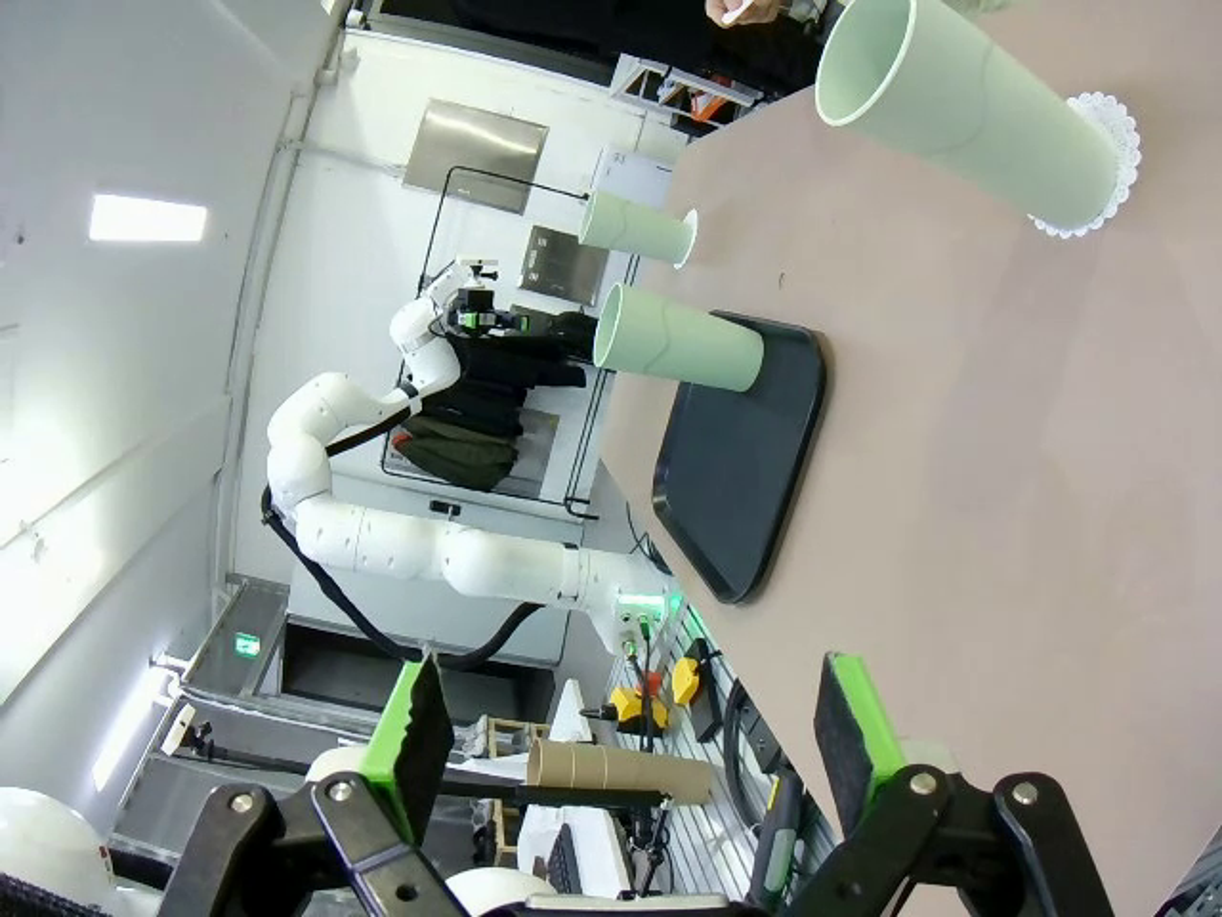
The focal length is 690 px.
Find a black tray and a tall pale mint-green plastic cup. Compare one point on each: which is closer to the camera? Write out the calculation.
Black tray: pixel (732, 459), depth ≈ 70.4 cm
Tall pale mint-green plastic cup: pixel (913, 77), depth ≈ 24.2 cm
Compare the depths: 24.2 < 70.4
Answer: tall pale mint-green plastic cup
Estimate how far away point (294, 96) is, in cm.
355.0
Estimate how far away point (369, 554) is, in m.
1.097
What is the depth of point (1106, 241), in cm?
29.0
